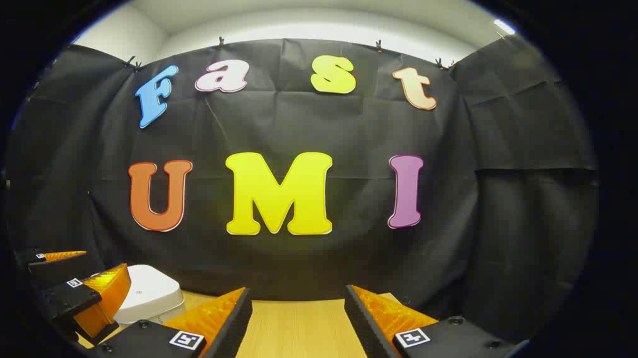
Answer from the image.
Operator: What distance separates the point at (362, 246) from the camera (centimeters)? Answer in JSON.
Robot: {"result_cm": 65.4}
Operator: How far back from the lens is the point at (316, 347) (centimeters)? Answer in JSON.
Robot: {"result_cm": 37.2}
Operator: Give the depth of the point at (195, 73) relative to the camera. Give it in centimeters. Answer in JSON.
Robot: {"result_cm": 66.1}
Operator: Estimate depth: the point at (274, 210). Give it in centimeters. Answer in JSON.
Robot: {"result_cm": 61.4}
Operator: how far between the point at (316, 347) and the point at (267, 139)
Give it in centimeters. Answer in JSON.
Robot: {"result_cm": 77.3}
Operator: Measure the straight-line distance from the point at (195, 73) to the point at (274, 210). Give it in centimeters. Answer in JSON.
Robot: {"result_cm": 79.3}
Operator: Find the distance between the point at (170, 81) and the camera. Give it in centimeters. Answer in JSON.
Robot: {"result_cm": 63.0}
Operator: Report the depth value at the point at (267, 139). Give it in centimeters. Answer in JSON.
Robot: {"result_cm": 66.4}
